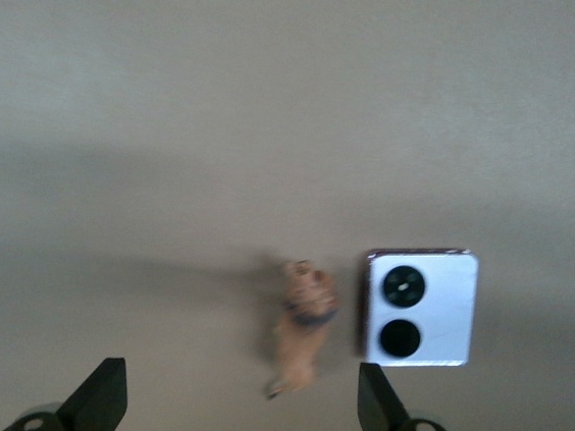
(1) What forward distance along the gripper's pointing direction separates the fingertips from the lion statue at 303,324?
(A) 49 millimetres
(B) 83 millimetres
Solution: B
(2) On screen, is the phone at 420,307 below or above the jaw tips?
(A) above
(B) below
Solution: A
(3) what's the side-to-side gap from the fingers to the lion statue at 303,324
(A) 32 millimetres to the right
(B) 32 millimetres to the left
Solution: A
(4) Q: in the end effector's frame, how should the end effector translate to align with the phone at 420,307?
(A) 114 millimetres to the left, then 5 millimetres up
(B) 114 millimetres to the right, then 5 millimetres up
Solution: B
